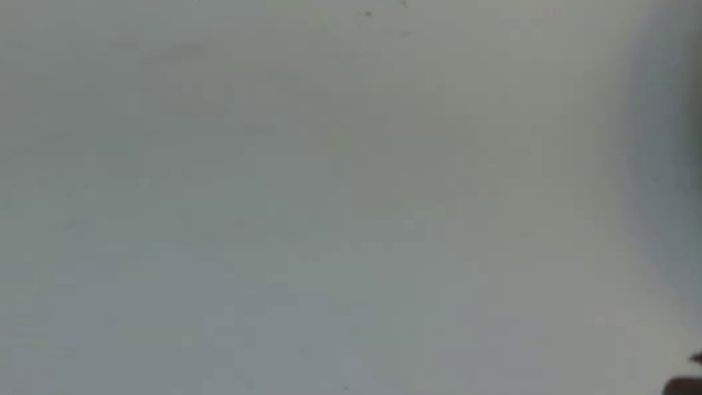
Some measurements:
(1) Can you tell if the spot at pixel (65, 363) is more than 70 cm away from the camera? (yes/no)
Solution: no
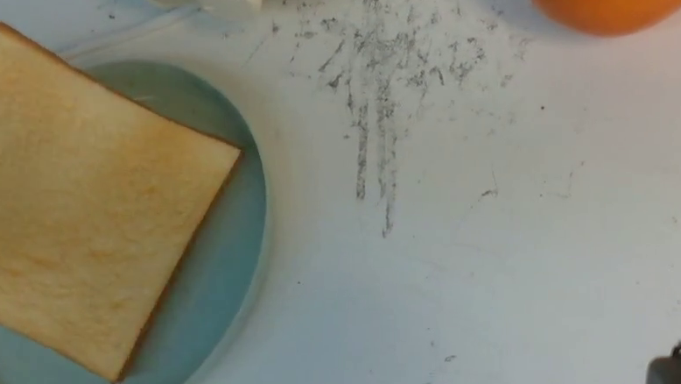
(2) Can you tell if the spot at pixel (555, 315) is more than 40 cm away from the camera? (yes/no)
Solution: no
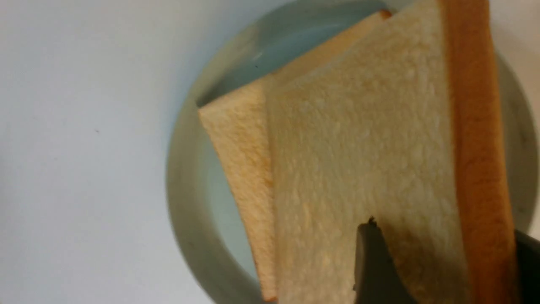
(3) Can you tell if the spot at pixel (132, 256) is more than 14 cm away from the camera? (yes/no)
Solution: yes
